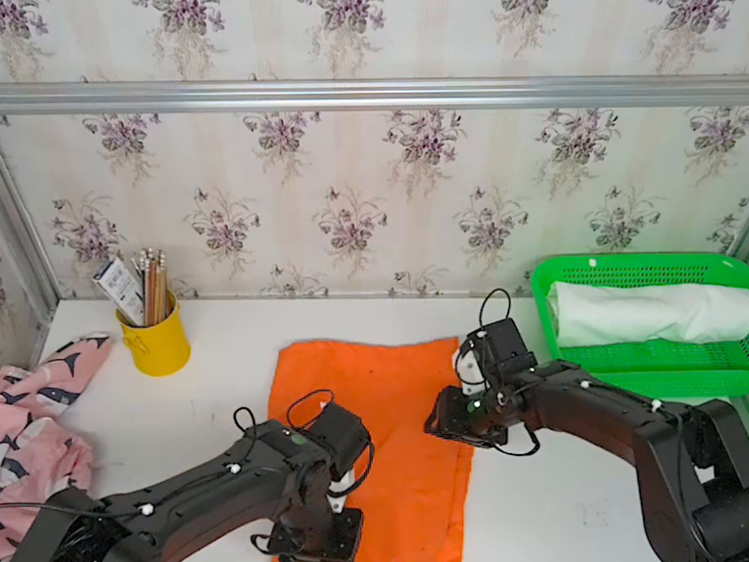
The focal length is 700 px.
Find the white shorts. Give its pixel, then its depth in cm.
(579, 314), 112.7 cm
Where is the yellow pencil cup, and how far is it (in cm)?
(161, 348), 106.5 cm
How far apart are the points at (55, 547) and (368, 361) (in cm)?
72.0
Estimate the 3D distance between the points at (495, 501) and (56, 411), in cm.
66.0
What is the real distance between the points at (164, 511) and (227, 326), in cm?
72.0
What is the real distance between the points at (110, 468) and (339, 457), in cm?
44.6
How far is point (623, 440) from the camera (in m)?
0.639
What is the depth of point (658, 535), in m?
0.600
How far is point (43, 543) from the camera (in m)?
0.478
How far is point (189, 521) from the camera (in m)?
0.521
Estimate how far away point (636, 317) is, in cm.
112.1
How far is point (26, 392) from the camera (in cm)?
99.5
